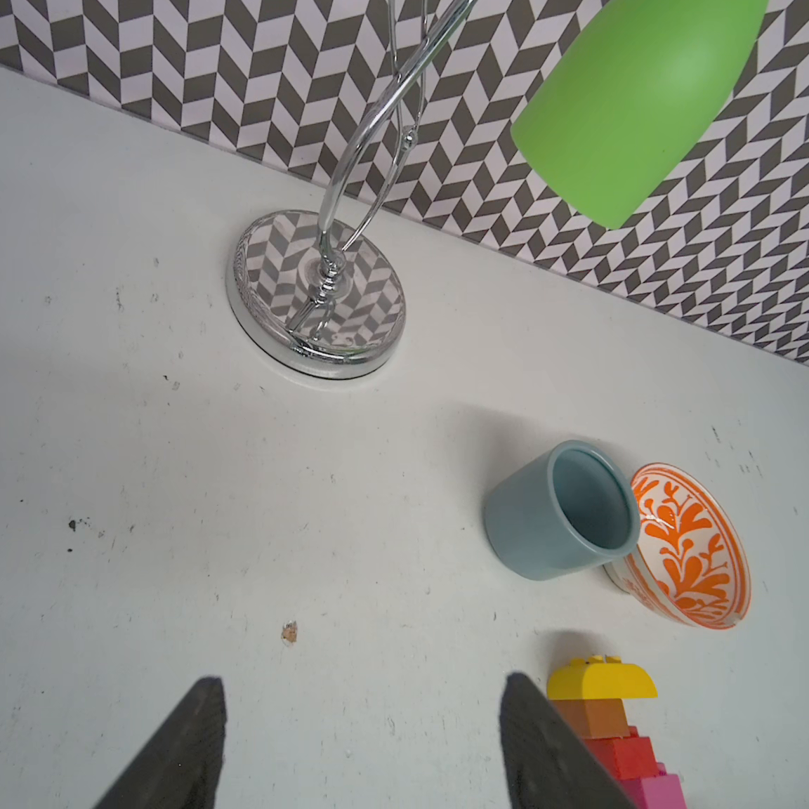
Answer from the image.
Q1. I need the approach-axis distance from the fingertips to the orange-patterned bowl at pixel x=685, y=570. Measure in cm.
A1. Looks like 22.6 centimetres.

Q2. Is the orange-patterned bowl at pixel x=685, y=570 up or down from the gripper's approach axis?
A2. You'd move down.

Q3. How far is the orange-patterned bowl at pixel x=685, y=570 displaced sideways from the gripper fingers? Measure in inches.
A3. From here, 10.9 inches right.

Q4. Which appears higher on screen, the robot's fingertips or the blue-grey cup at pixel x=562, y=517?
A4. The blue-grey cup at pixel x=562, y=517 is higher in the photo.

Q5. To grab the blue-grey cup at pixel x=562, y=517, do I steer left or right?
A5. Right, no doubt.

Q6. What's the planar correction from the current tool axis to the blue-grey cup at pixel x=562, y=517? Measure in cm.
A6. The gripper should go 13.5 centimetres right and 9.1 centimetres down.

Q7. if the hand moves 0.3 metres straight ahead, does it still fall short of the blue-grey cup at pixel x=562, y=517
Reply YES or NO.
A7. NO.

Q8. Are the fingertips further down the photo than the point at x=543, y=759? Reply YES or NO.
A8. NO.

